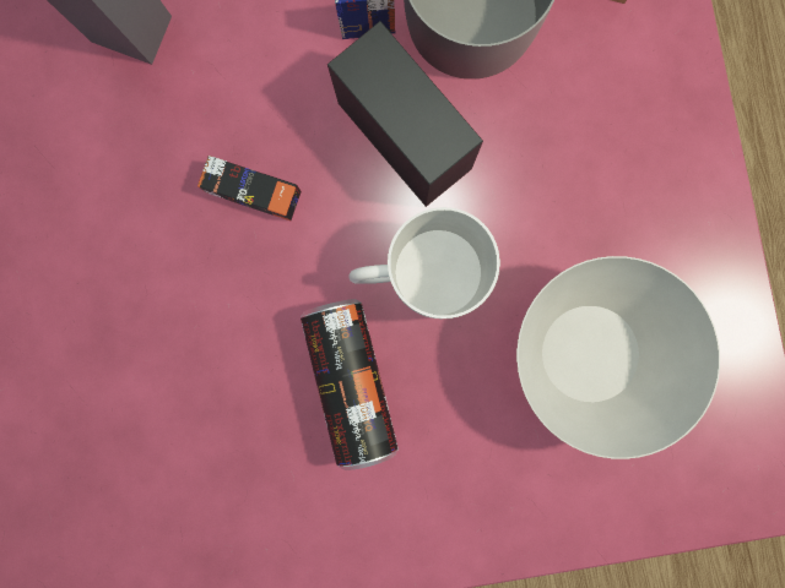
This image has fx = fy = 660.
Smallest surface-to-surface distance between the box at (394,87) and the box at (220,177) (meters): 0.076 m
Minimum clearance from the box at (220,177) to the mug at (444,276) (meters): 0.078 m
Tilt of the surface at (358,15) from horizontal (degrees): 90°
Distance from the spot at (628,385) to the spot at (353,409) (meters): 0.237 m
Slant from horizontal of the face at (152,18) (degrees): 90°
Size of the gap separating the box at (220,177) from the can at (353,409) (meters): 0.083 m
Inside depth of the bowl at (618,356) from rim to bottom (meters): 0.074 m
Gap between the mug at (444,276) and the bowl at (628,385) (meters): 0.031 m
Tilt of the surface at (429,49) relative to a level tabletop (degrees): 87°
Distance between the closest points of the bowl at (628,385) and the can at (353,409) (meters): 0.114 m
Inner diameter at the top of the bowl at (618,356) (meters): 0.149 m
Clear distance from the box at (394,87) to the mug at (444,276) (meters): 0.017 m
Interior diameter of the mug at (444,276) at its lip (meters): 0.080 m
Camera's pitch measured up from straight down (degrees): 4°
